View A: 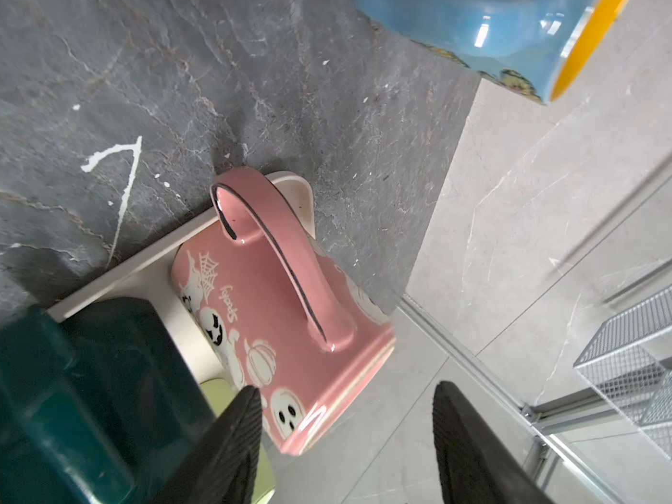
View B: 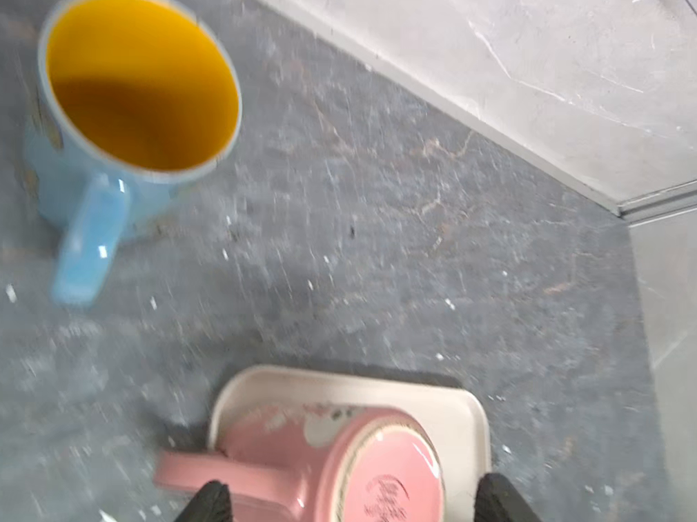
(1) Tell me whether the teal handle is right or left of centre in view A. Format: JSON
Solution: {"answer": "left"}
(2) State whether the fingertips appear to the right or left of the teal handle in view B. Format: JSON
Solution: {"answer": "right"}
